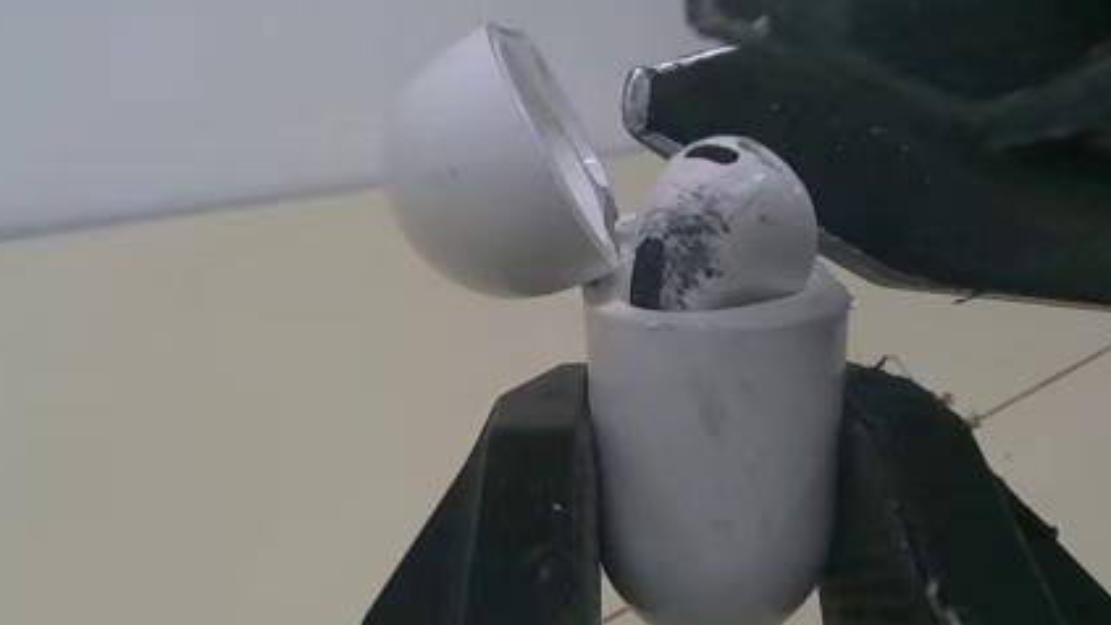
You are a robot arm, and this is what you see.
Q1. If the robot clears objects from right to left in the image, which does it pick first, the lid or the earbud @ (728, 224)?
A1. the earbud

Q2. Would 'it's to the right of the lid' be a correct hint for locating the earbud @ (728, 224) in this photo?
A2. yes

